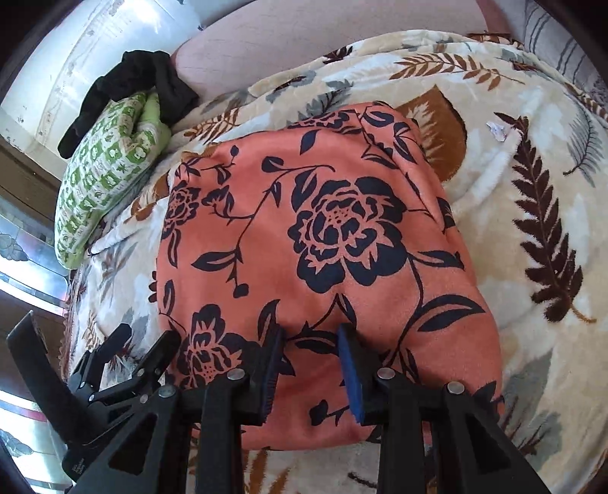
Which is closer: the surface at (x=250, y=265), the surface at (x=278, y=382)?
surface at (x=278, y=382)
How far off is the surface at (x=352, y=186) from whoever took this picture (m)?
0.127
The surface at (x=117, y=309) and the surface at (x=342, y=192): which one is nearer to the camera?
surface at (x=342, y=192)
Need depth of the surface at (x=502, y=339) from the camera. Measure in m.
0.099
